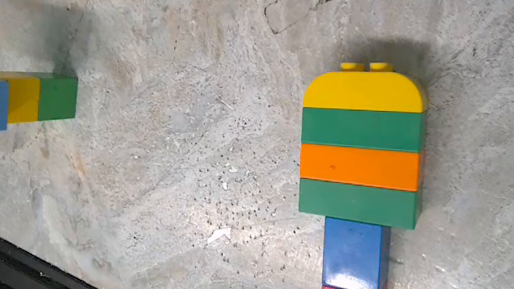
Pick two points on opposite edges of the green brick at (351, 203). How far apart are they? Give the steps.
Real size ≈ 6.3 cm
Endpoints: (299, 197), (418, 211)
Apparent size = √((418 - 299)² + (211 - 197)²) = 120 px
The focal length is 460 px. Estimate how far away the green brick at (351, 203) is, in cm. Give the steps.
Distance from the camera = focal length · real size / apparent size = 460 · 6.3 / 120 = 24.1 cm
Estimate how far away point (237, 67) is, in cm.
31.5
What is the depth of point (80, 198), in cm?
40.0
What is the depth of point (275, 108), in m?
0.305
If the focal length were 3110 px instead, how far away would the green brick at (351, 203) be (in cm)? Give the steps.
Distance from the camera = focal length · real size / apparent size = 3110 · 6.3 / 120 = 163.3 cm
